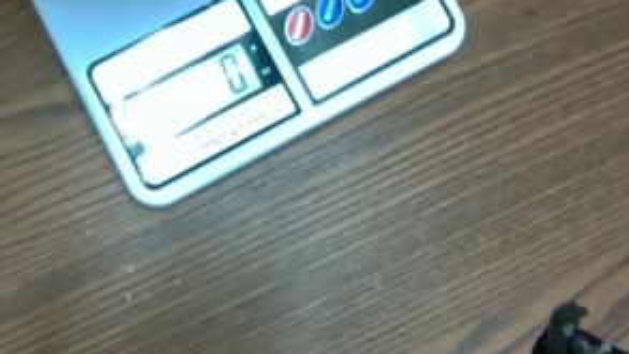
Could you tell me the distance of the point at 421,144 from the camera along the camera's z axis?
0.974ft

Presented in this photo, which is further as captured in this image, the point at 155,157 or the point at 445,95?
the point at 445,95

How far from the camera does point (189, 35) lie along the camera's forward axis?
26.8cm

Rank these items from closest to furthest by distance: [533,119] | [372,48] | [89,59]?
[89,59] < [372,48] < [533,119]

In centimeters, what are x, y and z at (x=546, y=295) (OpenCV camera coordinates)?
(8.9, 4.6, 29.6)

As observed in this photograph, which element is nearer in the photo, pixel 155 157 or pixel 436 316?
pixel 155 157

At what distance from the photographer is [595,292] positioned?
29.9 centimetres

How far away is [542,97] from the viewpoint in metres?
0.307

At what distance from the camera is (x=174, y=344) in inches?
10.75

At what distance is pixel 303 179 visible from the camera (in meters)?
0.288

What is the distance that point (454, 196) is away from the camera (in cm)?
29.6

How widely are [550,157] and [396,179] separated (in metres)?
0.065

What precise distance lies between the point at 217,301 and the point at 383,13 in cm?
13.2

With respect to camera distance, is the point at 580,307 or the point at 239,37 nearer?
the point at 239,37

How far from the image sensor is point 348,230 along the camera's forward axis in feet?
0.946

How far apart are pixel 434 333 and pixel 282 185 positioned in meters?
0.082

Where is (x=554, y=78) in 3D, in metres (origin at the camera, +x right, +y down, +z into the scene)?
(0.100, -0.042, 0.309)

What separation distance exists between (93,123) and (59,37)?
3.9 cm

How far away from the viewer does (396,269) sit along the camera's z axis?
0.289 metres

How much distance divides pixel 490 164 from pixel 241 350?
12.6cm

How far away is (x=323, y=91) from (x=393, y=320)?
0.094m

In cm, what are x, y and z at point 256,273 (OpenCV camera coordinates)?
(-2.4, 3.8, 28.1)

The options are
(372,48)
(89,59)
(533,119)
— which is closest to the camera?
(89,59)
